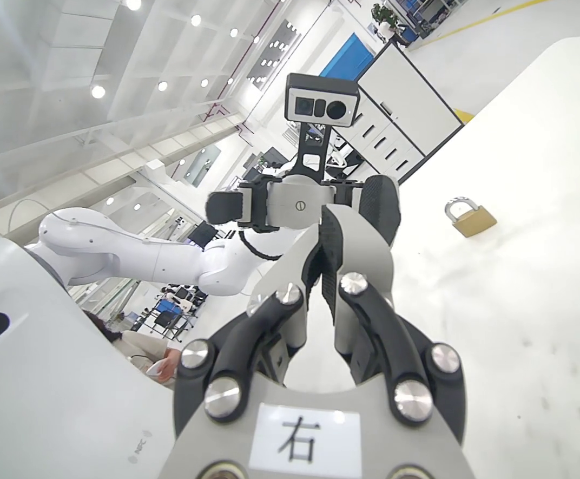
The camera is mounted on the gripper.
<question>Which sits in front relative to the camera, pixel x=327, y=365 or pixel x=219, y=90?</question>
<answer>pixel x=327, y=365</answer>
<question>how far between the brass padlock at x=470, y=218 and pixel x=375, y=276
Answer in inches. Number only.</question>
<answer>12.4</answer>
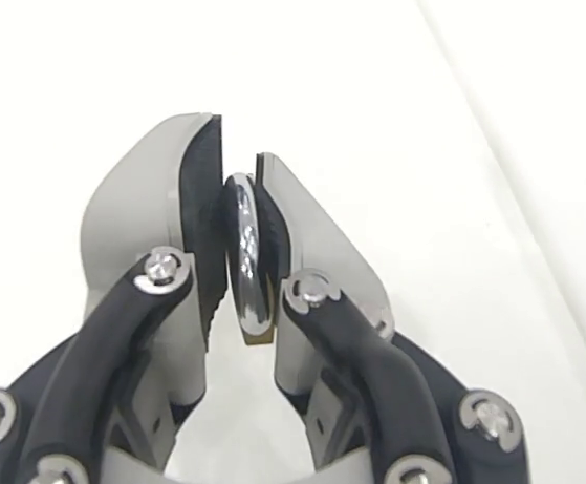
<question>Which sits in front relative to the camera, the lock at x=246, y=266 or pixel x=402, y=189?</question>
<answer>lock at x=246, y=266</answer>
<question>how far between pixel x=36, y=240 and the lock at x=246, y=266
Answer in inches. Number only.</question>
<answer>4.6</answer>
